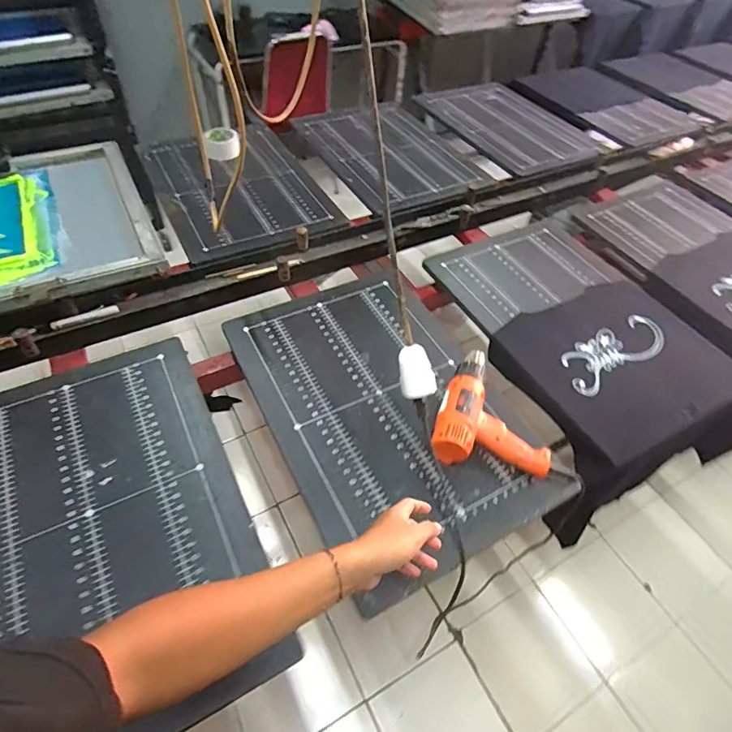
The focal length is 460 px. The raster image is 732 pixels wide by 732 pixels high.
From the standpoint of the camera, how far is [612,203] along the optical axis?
133.3 cm

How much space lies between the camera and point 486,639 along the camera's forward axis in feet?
5.197

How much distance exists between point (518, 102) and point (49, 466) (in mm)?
1987

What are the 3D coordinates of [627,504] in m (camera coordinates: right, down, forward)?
(0.975, 0.516, 1.731)

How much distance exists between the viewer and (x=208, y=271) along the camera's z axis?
40.95 inches

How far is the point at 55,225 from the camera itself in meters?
1.084

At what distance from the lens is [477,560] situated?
52.29 inches

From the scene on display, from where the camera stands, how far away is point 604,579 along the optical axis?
1.560 m

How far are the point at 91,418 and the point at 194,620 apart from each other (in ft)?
1.806

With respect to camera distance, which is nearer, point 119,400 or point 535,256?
point 119,400

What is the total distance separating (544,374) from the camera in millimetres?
913

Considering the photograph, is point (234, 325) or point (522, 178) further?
point (522, 178)

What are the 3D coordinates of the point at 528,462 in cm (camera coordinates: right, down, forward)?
(25.8, 15.3, 73.7)

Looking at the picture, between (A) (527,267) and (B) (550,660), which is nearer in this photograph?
(A) (527,267)

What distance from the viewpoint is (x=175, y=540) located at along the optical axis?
0.674 m

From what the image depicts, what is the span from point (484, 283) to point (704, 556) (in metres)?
1.389

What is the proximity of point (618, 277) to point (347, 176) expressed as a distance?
81.1 centimetres

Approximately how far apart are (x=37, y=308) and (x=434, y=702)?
4.611 ft

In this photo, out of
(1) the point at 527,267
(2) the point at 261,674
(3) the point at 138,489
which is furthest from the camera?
(1) the point at 527,267

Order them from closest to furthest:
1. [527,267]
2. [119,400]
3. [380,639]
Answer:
[119,400], [527,267], [380,639]

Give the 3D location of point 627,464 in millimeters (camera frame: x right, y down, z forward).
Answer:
(460, 173, 817)

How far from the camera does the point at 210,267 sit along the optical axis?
1049 mm

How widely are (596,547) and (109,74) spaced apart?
258.8 centimetres
